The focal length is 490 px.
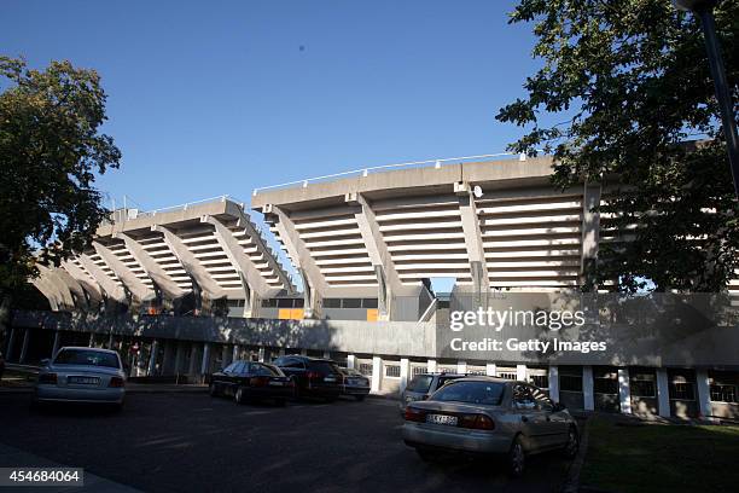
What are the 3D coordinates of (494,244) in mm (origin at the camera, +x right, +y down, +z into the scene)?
(6324, -92, 24734)

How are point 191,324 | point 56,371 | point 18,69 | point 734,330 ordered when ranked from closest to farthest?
point 56,371, point 18,69, point 734,330, point 191,324

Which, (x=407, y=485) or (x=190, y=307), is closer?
(x=407, y=485)

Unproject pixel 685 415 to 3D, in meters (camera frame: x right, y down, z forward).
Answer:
(13.92, 7.43, 21.55)

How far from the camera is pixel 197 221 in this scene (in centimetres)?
3216

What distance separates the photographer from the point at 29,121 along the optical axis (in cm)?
1426

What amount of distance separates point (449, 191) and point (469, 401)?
56.1 feet

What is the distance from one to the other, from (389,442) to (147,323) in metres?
34.2

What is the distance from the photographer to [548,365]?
23.5 m

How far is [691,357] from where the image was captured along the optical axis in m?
20.7

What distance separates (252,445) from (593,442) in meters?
6.80

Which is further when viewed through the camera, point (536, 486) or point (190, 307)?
point (190, 307)

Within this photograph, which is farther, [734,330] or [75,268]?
[75,268]

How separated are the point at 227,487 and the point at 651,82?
8.83 meters

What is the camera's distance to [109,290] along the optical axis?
45.4 metres

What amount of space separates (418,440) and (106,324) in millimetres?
43178

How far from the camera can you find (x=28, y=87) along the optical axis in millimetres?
15781

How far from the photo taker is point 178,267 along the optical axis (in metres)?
37.8

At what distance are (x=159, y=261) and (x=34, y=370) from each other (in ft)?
36.0

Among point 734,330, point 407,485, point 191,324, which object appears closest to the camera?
point 407,485

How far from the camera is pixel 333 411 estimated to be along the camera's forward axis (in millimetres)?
14758

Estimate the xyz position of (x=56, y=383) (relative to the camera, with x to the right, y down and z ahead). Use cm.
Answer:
(-637, 278, 993)

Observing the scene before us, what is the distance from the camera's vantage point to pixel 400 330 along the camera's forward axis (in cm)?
2586
